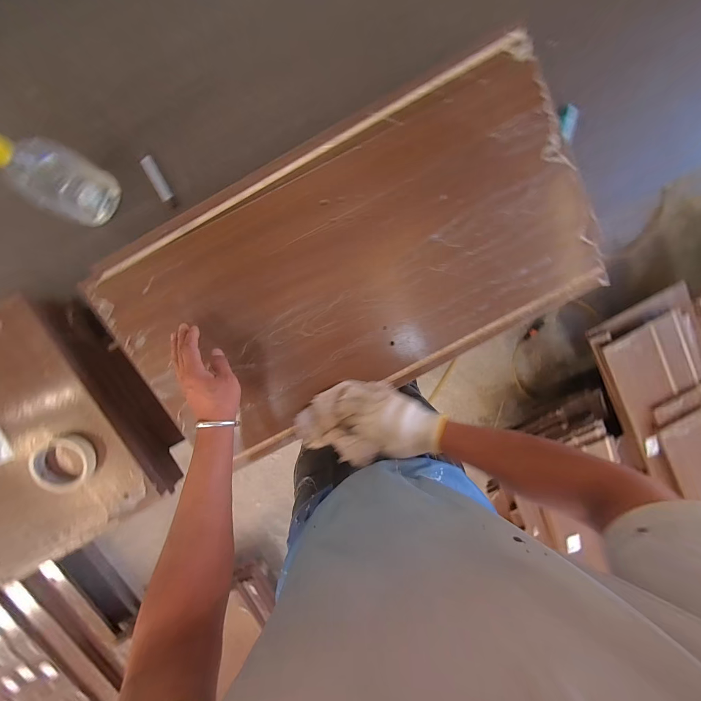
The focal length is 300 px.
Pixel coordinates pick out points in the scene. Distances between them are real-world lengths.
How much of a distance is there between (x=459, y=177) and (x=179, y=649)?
72.0 centimetres

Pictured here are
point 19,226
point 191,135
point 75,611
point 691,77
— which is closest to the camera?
point 191,135

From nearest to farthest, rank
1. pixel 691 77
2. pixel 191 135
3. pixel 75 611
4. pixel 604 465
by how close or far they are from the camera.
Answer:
pixel 604 465 → pixel 191 135 → pixel 691 77 → pixel 75 611

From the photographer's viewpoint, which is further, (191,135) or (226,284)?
(191,135)

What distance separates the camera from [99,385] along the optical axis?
533mm

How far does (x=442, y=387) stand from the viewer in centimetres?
131.7

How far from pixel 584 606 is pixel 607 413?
1.247 m

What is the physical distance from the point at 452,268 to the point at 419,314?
96mm

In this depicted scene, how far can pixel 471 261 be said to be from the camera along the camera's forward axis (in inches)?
20.38

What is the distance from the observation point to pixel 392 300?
0.531 m

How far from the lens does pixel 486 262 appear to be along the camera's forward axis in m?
0.520

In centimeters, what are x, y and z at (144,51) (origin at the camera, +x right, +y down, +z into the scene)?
(-36.4, -53.0, 52.3)

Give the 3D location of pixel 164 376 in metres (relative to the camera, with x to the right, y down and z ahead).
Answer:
(-0.321, 0.045, 0.511)

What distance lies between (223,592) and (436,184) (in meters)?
0.656

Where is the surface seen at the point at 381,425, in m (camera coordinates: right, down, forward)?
(0.050, 0.123, 0.485)

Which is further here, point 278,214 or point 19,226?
point 19,226

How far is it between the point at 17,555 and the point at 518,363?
1.607 metres

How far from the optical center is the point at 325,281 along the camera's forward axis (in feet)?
1.691

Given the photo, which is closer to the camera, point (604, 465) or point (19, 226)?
point (604, 465)

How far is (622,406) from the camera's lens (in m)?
0.999

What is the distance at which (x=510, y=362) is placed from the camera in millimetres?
1324

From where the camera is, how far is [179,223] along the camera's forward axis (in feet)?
1.643

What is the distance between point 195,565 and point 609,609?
0.386 meters
